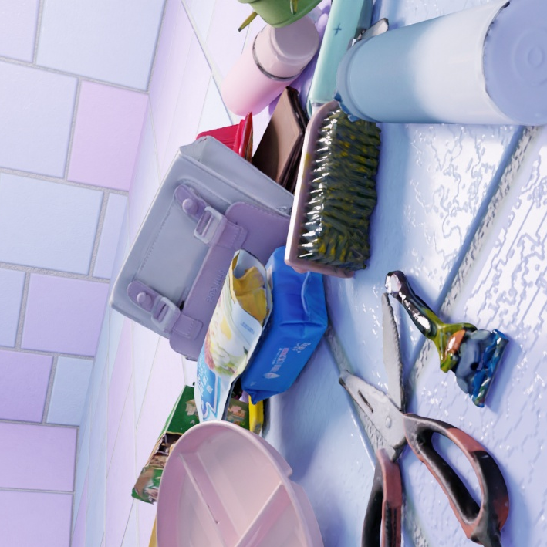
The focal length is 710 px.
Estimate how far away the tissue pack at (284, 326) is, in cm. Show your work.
Edge pixels: (284, 248), (250, 398)
Real span parallel to the image plane: about 14.4 cm
Span in pixels = sqrt((284 - 250)^2 + (398 - 248)^2) = 154 px
Distance from the camera = focal length * real span / span in pixels = 710 * 14.4 / 154 = 66.4 cm
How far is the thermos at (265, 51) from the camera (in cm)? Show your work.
Edge pixels: (255, 0), (255, 113)
Real span parallel to the image plane: about 13.3 cm
Span in pixels = 113 - 0 = 113 px
Distance from the camera = focal length * real span / span in pixels = 710 * 13.3 / 113 = 83.6 cm
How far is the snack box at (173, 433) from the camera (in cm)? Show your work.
Edge pixels: (191, 385), (135, 498)
Real span parallel to the image plane: about 14.1 cm
Span in pixels = sqrt((191 - 135)^2 + (498 - 385)^2) = 126 px
Distance from the camera = focal length * real span / span in pixels = 710 * 14.1 / 126 = 79.5 cm
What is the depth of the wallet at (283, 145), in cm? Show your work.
Edge pixels: (292, 87), (272, 179)
Real span parallel to the image plane: about 10.4 cm
Span in pixels = sqrt((292 - 272)^2 + (179 - 87)^2) = 94 px
Distance from the camera = focal length * real span / span in pixels = 710 * 10.4 / 94 = 78.6 cm
